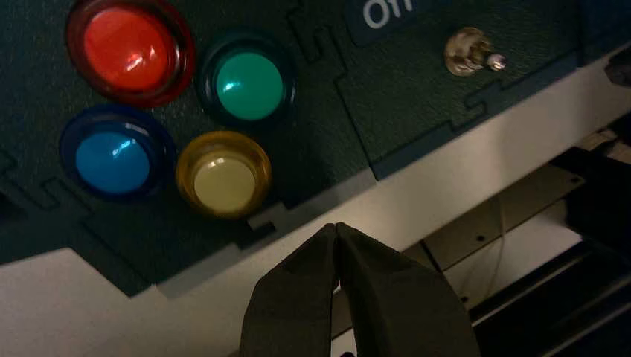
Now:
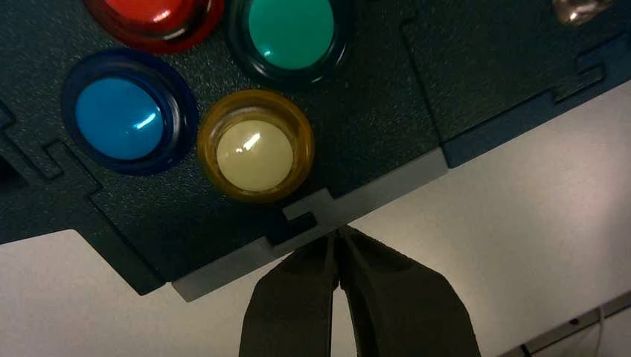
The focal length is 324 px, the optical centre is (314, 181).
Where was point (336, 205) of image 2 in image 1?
moved
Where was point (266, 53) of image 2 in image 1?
moved
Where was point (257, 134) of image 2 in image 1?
moved
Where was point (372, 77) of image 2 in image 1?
moved
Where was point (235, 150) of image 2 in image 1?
moved
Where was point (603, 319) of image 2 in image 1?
[505, 233]
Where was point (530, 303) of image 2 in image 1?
[424, 194]
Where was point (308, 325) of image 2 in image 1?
on the gripper
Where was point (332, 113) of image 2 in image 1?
moved
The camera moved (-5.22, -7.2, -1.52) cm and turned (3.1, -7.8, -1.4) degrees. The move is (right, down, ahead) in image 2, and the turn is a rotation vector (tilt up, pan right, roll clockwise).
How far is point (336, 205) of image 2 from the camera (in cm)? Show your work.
In image 1: it moved, so can't triangulate
Estimated depth ≈ 10.4 cm
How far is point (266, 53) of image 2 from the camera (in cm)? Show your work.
In image 1: it moved, so can't triangulate
Estimated depth ≈ 8.0 cm
